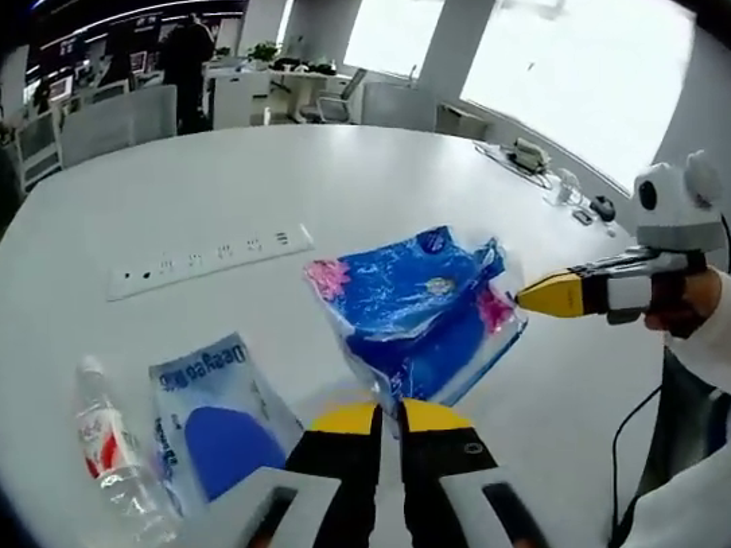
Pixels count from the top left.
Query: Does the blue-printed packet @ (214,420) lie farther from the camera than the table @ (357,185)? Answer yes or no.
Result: No.
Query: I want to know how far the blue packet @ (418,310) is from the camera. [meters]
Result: Approx. 0.148m.
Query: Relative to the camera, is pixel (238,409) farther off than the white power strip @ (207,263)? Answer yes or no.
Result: No.
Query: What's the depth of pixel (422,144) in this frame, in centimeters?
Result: Approx. 90.9cm.
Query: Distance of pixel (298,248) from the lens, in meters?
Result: Approx. 0.371m.
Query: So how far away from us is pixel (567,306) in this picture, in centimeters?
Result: Approx. 14.9cm.
